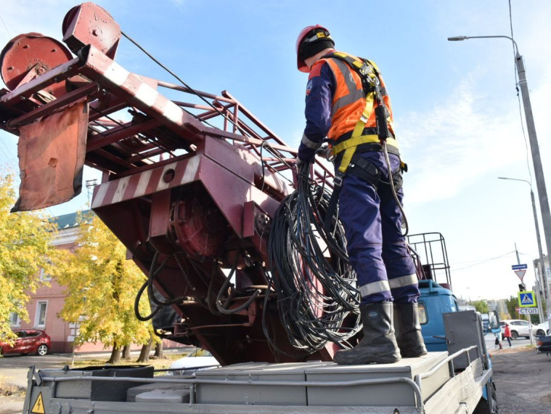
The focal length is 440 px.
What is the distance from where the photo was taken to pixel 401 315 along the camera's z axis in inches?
113

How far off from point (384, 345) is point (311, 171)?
7.15ft

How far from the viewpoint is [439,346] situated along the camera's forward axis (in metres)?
5.25

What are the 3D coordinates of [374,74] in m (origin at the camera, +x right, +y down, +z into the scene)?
(0.69, -0.92, 3.07)

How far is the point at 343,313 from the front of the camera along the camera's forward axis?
359 cm

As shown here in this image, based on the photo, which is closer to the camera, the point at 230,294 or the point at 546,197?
the point at 230,294

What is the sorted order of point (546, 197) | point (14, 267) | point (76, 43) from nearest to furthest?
point (76, 43) → point (546, 197) → point (14, 267)

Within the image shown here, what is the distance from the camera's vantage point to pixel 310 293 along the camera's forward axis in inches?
132

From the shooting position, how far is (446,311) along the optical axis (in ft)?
17.8

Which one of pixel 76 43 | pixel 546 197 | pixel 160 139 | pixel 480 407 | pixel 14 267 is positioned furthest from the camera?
pixel 14 267

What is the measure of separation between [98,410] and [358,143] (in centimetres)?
214

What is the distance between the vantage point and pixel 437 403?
1.99 meters

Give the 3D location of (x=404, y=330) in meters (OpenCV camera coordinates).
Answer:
(0.82, 0.78, 2.80)

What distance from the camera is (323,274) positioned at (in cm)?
324

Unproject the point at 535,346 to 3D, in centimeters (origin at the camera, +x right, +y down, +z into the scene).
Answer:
(1287, 688, 2183)

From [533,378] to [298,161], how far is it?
11.3 meters

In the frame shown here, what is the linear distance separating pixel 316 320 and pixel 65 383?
1.70 metres

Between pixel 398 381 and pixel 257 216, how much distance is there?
77.1 inches

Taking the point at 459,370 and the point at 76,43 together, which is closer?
the point at 76,43

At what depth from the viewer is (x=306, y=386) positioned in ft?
6.40

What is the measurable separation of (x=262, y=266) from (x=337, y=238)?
0.70 meters

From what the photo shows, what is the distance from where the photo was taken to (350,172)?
2729 mm

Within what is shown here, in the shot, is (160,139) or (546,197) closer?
(160,139)
